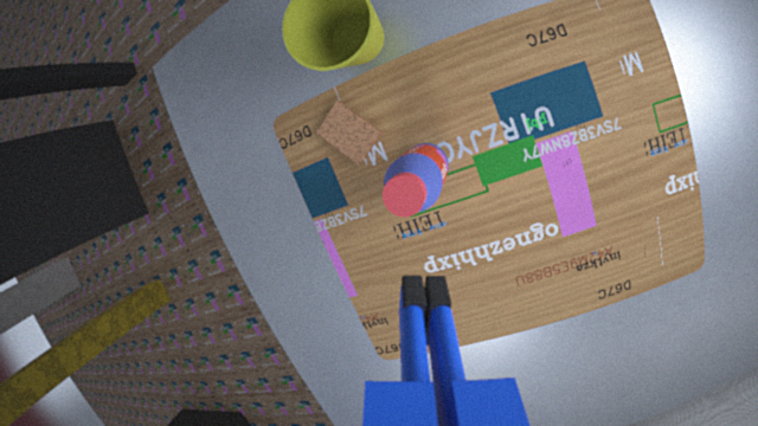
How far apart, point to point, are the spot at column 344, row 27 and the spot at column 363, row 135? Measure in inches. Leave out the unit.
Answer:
4.6
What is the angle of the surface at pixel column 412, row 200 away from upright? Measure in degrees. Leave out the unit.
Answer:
90
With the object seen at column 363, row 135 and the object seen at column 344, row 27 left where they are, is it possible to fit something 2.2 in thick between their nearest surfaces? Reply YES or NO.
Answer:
NO
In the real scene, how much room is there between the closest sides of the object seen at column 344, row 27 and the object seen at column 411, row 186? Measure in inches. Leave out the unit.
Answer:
3.5
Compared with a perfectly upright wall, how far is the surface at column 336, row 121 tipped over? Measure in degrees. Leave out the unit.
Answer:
90
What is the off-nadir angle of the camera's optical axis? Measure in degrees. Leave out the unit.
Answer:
23
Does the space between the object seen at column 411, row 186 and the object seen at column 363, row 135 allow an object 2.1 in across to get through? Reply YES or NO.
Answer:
NO
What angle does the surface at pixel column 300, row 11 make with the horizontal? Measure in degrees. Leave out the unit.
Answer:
81
